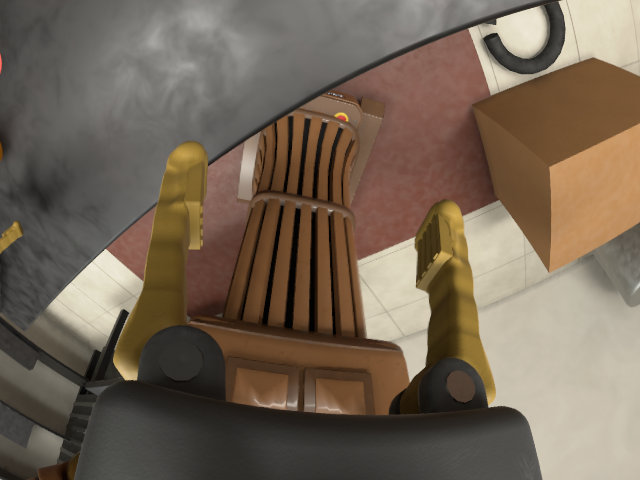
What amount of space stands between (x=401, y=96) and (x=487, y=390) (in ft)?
3.87

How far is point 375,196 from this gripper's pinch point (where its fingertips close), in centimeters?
126.1

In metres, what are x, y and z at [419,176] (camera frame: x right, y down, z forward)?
(0.444, -0.283, 1.284)

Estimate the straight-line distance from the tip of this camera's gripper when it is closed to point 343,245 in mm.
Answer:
479

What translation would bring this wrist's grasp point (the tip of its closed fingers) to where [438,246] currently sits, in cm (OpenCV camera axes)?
(4.5, 2.3, -2.4)

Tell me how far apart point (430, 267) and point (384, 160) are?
1.20m

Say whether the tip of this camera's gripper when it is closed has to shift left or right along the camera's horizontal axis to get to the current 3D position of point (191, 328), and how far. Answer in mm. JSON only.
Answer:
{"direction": "left", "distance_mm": 28}

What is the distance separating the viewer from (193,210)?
93 mm

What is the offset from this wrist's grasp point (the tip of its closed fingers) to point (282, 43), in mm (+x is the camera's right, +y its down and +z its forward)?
(-40, -186, 138)

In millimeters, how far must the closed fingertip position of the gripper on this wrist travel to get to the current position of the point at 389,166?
1197

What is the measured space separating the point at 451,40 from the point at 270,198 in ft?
2.98

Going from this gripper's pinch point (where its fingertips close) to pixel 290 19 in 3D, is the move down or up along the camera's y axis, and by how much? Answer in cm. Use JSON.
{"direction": "up", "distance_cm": 20.7}

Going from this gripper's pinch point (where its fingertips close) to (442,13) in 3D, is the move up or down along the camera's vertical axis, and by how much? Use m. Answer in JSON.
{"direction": "up", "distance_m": 0.221}

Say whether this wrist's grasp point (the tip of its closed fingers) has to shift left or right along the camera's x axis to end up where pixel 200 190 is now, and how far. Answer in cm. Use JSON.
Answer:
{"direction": "left", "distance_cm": 4.1}

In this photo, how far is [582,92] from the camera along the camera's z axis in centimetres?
72.6

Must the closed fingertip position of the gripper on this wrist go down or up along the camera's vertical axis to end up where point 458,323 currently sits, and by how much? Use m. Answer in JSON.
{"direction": "down", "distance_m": 0.046}

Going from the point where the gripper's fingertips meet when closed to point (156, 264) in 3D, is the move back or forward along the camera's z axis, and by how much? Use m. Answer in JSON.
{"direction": "back", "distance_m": 0.063}

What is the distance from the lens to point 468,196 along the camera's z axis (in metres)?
1.35

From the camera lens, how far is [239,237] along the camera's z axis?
4.978 ft

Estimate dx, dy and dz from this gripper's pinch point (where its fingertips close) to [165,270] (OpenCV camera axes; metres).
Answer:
(-0.040, 0.029, -0.064)
